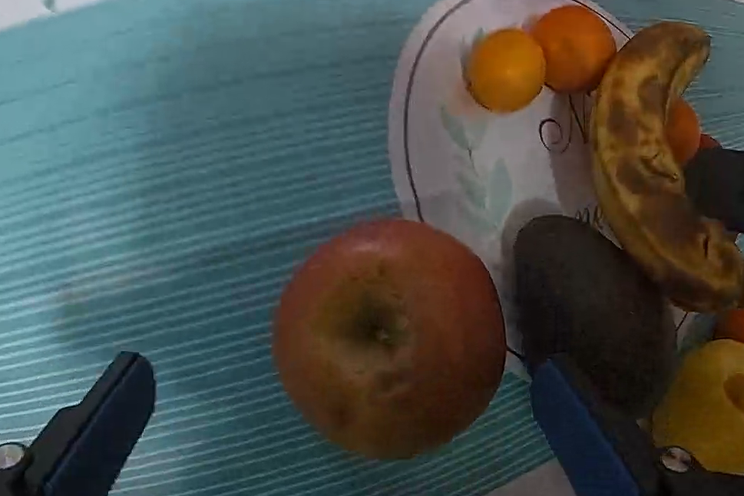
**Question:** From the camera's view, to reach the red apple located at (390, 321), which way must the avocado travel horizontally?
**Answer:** left

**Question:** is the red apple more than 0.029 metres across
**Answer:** yes

